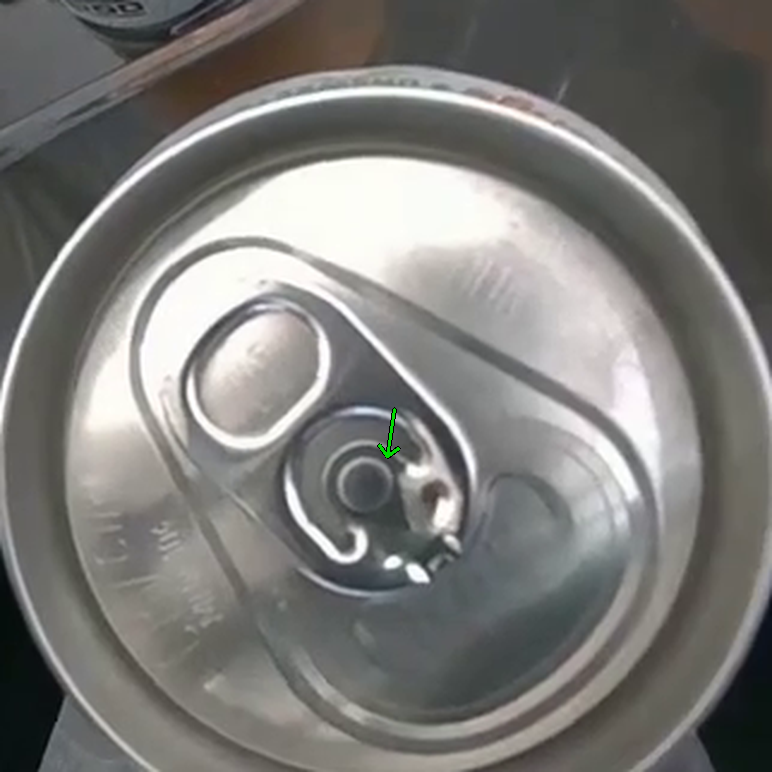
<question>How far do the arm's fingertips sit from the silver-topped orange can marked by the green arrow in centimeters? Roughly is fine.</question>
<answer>Approx. 5 centimeters.</answer>
